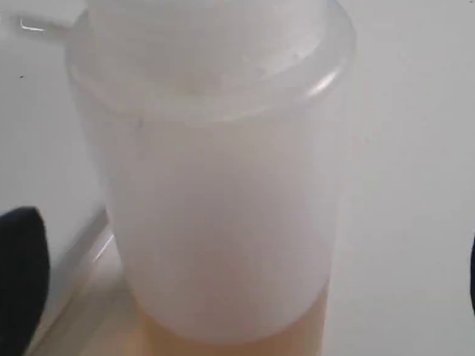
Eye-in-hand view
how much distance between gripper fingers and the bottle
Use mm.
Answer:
Approximately 17 mm.
